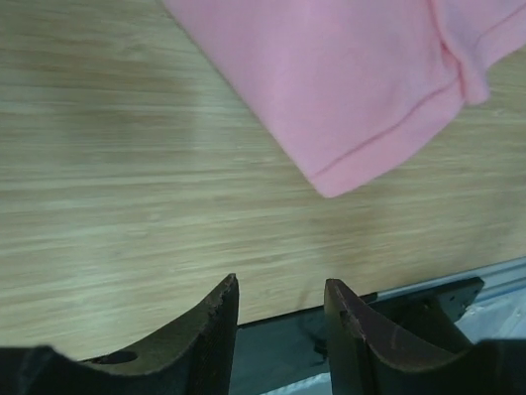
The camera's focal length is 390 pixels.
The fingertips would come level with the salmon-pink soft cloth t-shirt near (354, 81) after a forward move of 10.9 centimetres.
